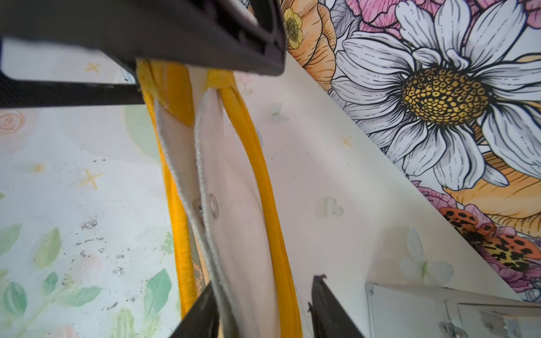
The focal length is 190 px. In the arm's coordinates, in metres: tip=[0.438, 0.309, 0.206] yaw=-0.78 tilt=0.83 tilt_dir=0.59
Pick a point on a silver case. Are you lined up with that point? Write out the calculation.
Silver case: at (454, 310)
Going straight down, the gripper lands at: (238, 262)
Error right in the image ≈ 0.187 m
Error up in the image ≈ -0.031 m
Image right, in the arm's axes = (cos(yaw), sin(yaw)) = (cos(-0.78), sin(-0.78)) = (0.711, -0.703)
Image up, in the arm's axes = (-sin(yaw), cos(yaw)) = (0.703, 0.711)
Move = error right · image right + error up · image up = 0.187 · (0.711, -0.703) + (-0.031) · (0.703, 0.711) = (0.111, -0.154) m
New position = tip + move = (0.438, 0.309) + (0.111, -0.154) = (0.549, 0.155) m
Distance to move = √(0.111² + (-0.154)²) = 0.190 m
Lined up (within 0.02 m)? 0.190 ≥ 0.02, so no
